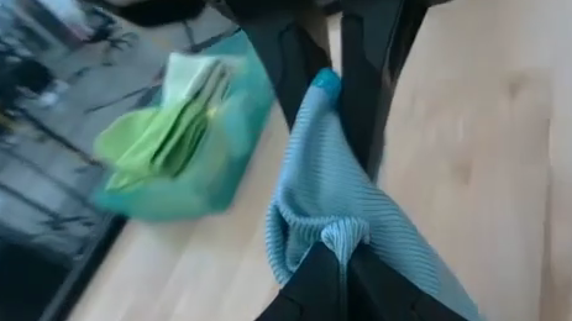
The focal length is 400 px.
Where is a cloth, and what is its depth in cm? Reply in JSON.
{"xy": [147, 145], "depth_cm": 41.4}
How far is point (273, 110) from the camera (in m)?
0.490
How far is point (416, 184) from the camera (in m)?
0.297
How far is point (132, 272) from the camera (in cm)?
45.7
